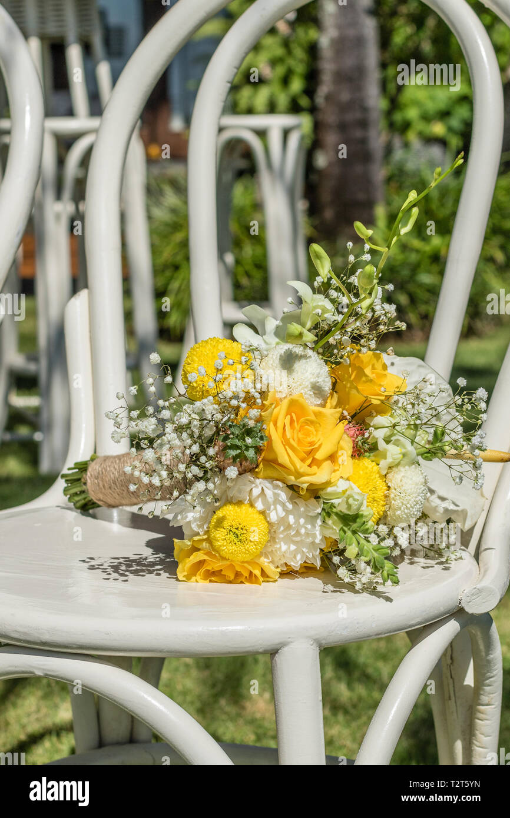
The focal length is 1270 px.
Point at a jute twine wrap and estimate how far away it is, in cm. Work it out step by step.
Pixel: (119, 480)
Edge pixels: (86, 479), (182, 482)
Size in the image = √((182 − 86)² + (482 − 479)²) = 96 px
Actual size ≈ 8.7 cm
Depth = focal length × actual size ÷ size in the image = 1270 × 8.7 ÷ 96 = 115.1 cm
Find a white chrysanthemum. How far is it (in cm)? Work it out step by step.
Pixel: (274, 508)
Edge pixels: (178, 499), (321, 534)
Size in the image = √((321 − 178)² + (534 − 499)²) = 147 px
Actual size ≈ 11.7 cm
Depth = focal length × actual size ÷ size in the image = 1270 × 11.7 ÷ 147 = 101.1 cm
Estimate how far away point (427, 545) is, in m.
1.09
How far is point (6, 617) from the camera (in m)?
0.96
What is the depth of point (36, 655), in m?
0.96
